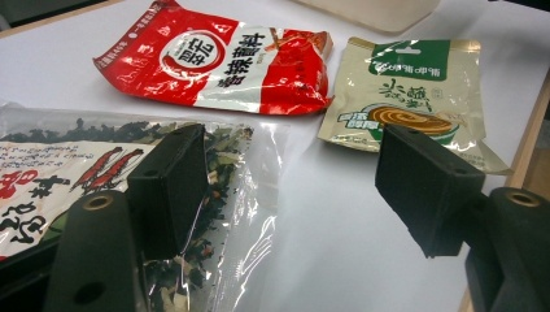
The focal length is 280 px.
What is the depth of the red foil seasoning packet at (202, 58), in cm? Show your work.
Real size ≈ 21.3 cm
Endpoints: (118, 41), (327, 83)
Apparent size = √((327 - 118)² + (83 - 41)²) = 213 px
Depth = focal length × real size / apparent size = 280 × 21.3 / 213 = 28.0 cm
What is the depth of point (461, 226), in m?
0.076
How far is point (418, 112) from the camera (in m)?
0.229
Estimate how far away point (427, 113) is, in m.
0.232
